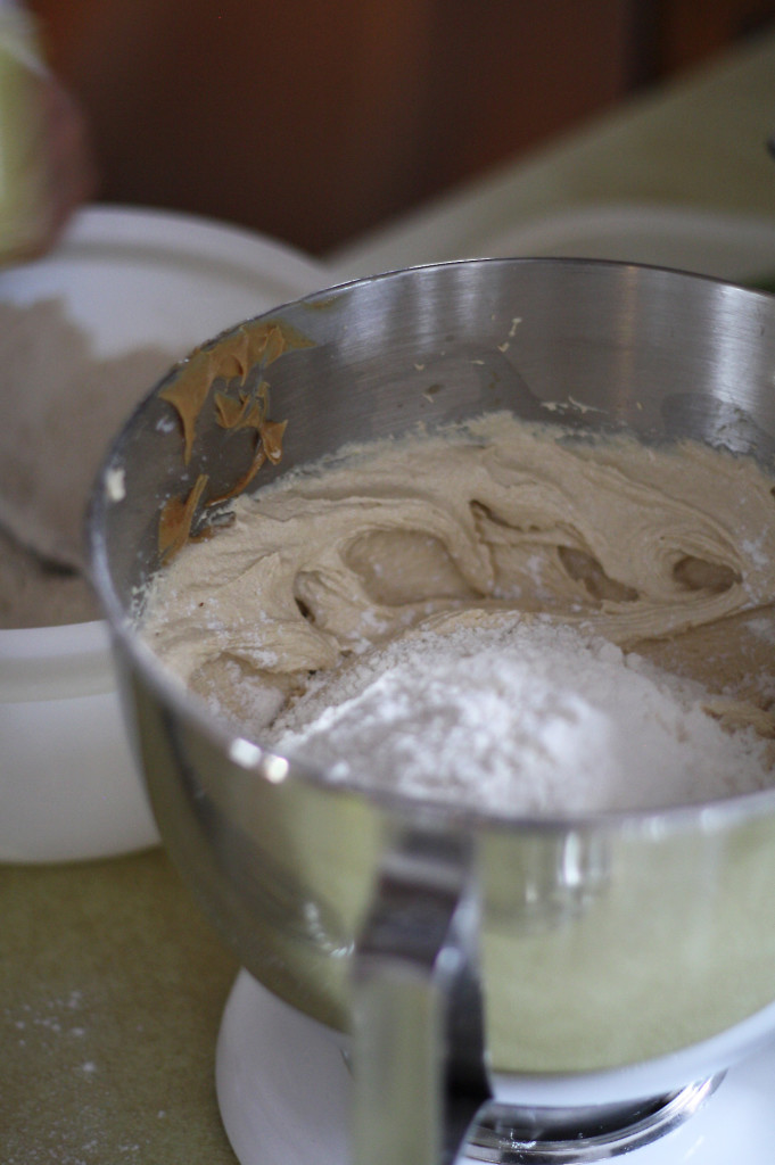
**Question:** How big is the flour pile at (519,721) along its longest side? In cm, please. Format: JSON
**Answer:** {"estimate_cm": 13}

**Question:** Where along the depth axis is the flour pile at (519,721), counting from the camera? In cm, please. Format: JSON
**Answer:** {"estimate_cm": 49}

